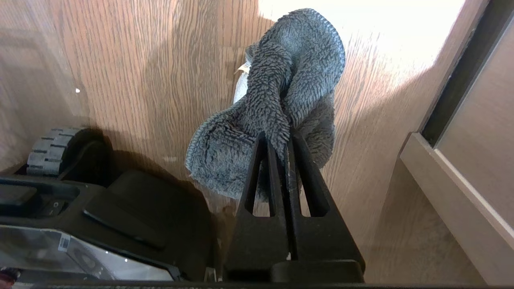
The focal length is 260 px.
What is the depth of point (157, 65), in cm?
43.1
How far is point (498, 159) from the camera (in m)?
0.318
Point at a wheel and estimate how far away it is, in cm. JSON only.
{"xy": [56, 149], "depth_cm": 40.5}
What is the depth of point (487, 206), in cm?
32.2
